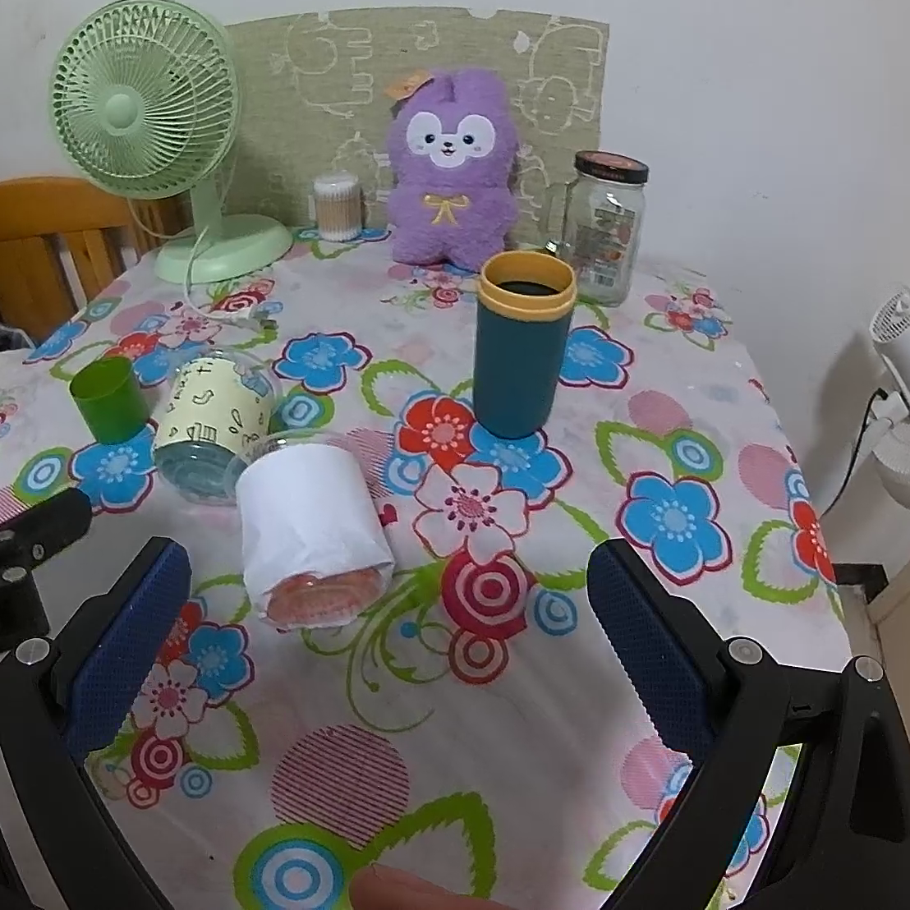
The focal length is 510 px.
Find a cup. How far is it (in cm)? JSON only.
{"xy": [530, 370], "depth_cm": 29.1}
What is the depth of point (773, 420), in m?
0.33
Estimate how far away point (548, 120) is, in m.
0.49
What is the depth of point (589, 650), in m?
0.21
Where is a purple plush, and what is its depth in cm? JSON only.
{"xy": [452, 140], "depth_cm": 46.2}
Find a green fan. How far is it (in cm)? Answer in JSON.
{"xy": [146, 89], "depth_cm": 35.3}
